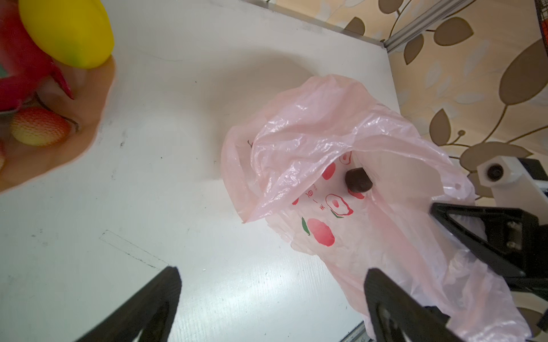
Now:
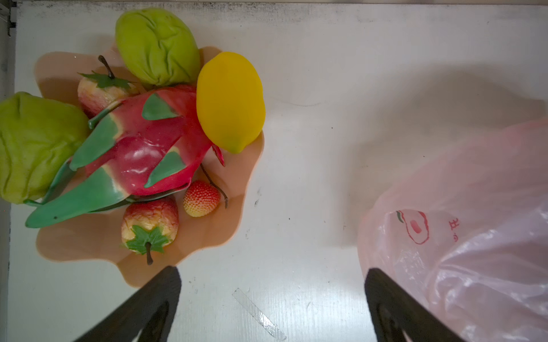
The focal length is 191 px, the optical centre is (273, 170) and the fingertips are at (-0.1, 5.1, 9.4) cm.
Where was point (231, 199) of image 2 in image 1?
[83, 127]
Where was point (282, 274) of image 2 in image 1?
[158, 208]
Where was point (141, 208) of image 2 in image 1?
out of view
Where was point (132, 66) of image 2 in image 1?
out of view
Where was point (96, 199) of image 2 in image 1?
out of view
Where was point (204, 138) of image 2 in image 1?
[37, 56]
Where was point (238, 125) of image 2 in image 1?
[75, 31]
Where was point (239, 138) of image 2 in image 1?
[78, 46]
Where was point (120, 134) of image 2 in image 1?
out of view
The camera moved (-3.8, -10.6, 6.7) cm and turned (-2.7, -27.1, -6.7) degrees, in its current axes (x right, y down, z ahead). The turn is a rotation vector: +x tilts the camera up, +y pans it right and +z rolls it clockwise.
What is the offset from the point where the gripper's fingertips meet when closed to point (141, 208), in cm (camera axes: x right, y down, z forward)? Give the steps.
Same point in image 1: out of view, so can't triangulate
Depth by eye ≈ 19.1 cm
Right of the camera ≈ -13.2 cm
Down from the camera ≈ 3.5 cm
Offset = (right, down, depth) - fingertips = (-13.2, 3.5, 19.1) - (-0.1, 5.1, 9.4) = (-13.1, -1.6, 9.7) cm
Would the fingertips close on that exact spot? no
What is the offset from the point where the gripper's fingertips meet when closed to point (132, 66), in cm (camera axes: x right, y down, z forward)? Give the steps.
Same point in image 1: out of view, so can't triangulate
Depth by eye ≈ 17.0 cm
Right of the camera ≈ -12.6 cm
Down from the camera ≈ -8.7 cm
Offset = (right, down, depth) - fingertips = (-12.6, -8.7, 17.0) - (-0.1, 5.1, 9.4) = (-12.5, -13.8, 7.6) cm
Would the fingertips close on that exact spot? no
